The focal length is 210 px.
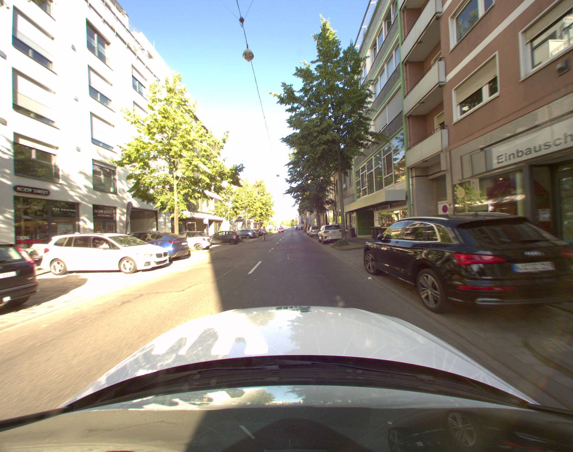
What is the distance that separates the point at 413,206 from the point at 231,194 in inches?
801

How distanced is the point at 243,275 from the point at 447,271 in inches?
207

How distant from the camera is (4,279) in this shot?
4.31 metres

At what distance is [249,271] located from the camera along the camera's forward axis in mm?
7280

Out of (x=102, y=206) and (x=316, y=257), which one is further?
(x=102, y=206)

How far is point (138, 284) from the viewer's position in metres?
6.48

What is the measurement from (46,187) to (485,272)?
17.4 meters

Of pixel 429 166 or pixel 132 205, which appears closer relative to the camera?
pixel 429 166

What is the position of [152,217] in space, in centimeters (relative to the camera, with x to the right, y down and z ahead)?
(-1331, -66, 2072)

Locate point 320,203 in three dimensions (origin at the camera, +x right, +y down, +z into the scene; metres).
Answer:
(3.66, -2.54, 26.49)

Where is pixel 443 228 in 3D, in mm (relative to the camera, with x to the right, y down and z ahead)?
(2565, 58, 3600)

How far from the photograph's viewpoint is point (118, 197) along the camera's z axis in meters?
15.6

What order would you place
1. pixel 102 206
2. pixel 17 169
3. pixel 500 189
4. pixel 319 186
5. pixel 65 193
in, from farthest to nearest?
pixel 319 186 → pixel 102 206 → pixel 65 193 → pixel 17 169 → pixel 500 189

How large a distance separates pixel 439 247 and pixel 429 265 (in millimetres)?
439

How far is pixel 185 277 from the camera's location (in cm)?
705

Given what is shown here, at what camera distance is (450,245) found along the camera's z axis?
11.0 ft

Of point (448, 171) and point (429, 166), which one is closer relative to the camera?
point (448, 171)

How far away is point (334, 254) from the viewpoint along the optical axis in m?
11.2

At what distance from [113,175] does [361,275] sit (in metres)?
18.2

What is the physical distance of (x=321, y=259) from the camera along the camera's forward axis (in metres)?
9.58

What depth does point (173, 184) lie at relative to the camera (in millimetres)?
14392

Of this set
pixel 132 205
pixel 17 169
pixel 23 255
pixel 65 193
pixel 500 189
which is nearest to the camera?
pixel 23 255

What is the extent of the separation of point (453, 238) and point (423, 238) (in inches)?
23.8
